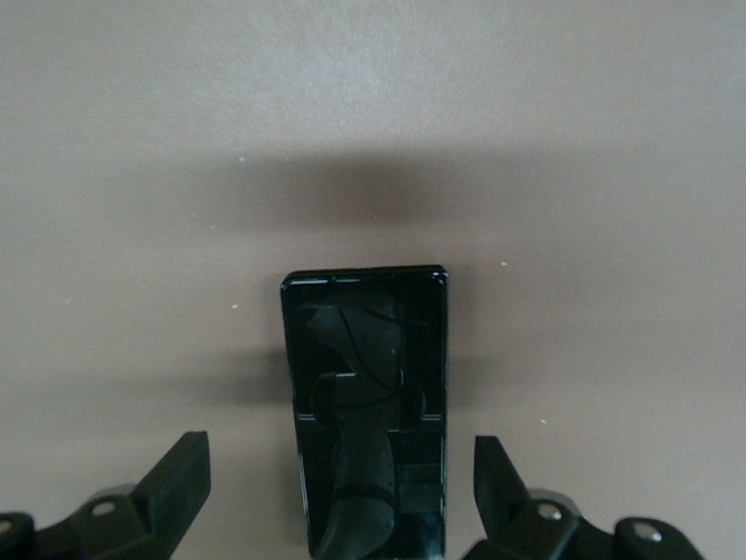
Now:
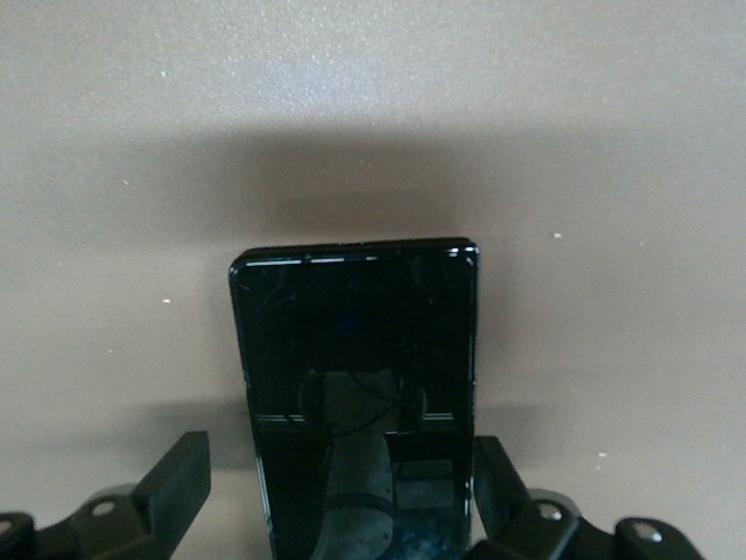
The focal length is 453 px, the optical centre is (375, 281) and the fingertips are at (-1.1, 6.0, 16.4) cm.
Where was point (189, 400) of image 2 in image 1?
[239, 348]
